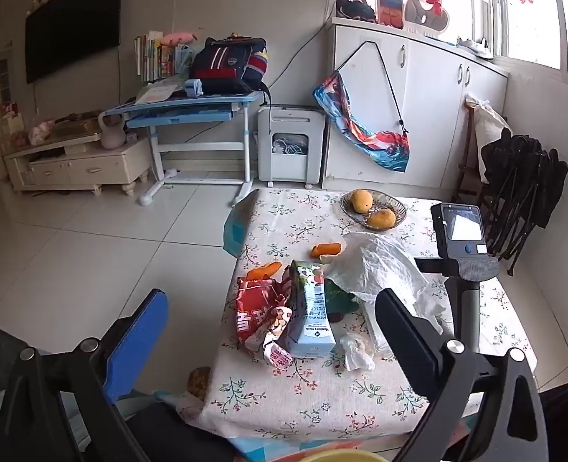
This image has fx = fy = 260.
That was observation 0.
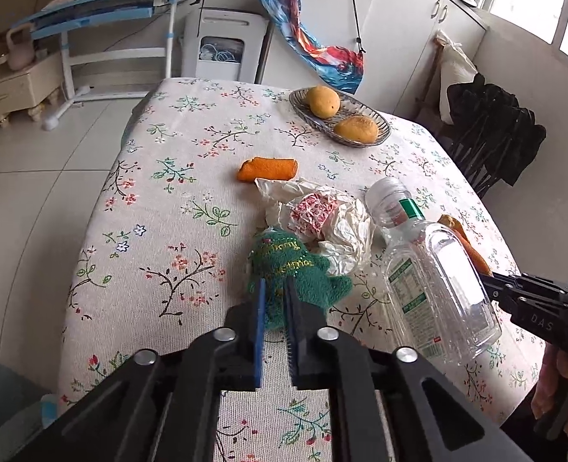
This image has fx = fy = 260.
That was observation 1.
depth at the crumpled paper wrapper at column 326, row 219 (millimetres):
169
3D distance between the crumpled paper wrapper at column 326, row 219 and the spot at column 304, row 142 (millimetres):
143
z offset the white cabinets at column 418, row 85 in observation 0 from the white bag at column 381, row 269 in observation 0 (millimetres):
782
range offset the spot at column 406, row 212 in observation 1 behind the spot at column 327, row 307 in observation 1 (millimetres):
41
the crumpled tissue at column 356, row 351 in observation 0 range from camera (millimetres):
269
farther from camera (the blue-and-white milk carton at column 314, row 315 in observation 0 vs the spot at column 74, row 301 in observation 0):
spot at column 74, row 301 in observation 0
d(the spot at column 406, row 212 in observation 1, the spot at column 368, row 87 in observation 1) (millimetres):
1273
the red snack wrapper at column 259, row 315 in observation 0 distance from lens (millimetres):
303
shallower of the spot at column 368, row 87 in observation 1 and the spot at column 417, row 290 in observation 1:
spot at column 417, row 290 in observation 1
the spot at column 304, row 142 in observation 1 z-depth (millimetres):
278
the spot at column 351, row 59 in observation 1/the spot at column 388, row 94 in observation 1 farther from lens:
spot at column 388, row 94 in observation 1
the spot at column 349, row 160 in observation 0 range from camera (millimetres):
1377
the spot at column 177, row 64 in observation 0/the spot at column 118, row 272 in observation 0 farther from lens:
spot at column 177, row 64 in observation 0
